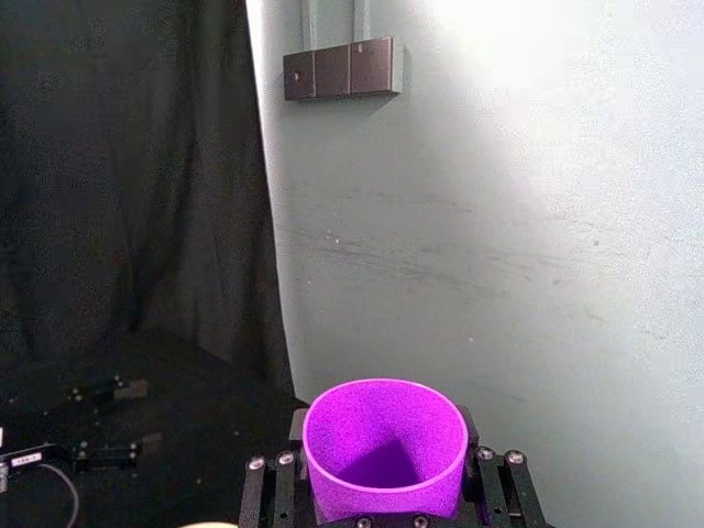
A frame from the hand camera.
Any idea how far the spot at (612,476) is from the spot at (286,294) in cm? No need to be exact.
75 cm
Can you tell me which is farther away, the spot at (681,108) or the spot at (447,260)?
The spot at (447,260)
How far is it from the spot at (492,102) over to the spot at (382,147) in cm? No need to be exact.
22 cm
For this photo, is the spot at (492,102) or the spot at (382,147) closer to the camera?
The spot at (492,102)
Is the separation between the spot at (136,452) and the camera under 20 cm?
Nope
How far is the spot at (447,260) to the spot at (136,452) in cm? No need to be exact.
57 cm
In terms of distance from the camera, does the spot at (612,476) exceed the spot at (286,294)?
Nope
